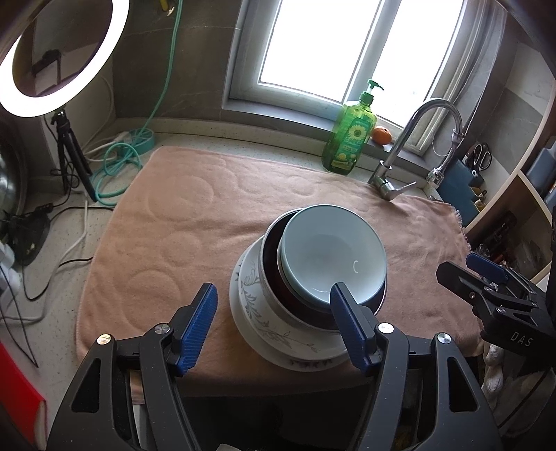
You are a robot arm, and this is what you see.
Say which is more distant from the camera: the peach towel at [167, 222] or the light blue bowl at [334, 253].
The peach towel.
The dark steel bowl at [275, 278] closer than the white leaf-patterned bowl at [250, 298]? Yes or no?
Yes.
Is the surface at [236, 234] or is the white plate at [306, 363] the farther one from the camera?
The surface at [236, 234].
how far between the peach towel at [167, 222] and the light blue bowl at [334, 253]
0.253 metres.
